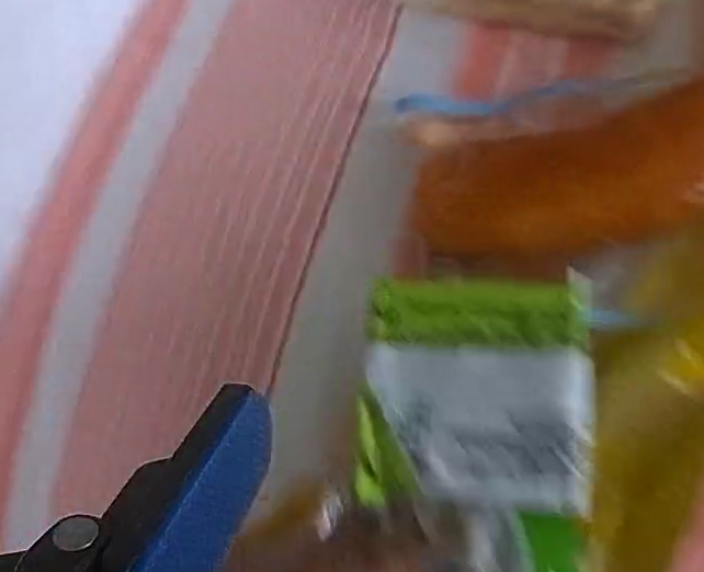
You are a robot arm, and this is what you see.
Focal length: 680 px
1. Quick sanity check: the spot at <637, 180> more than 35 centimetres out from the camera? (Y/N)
N
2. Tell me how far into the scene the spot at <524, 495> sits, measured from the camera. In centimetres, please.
14.0 centimetres
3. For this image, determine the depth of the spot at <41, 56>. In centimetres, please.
25.5 centimetres
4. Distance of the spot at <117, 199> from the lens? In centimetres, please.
26.1 centimetres
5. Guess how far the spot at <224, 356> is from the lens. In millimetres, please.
219 millimetres
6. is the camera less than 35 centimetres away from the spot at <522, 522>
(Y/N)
Y
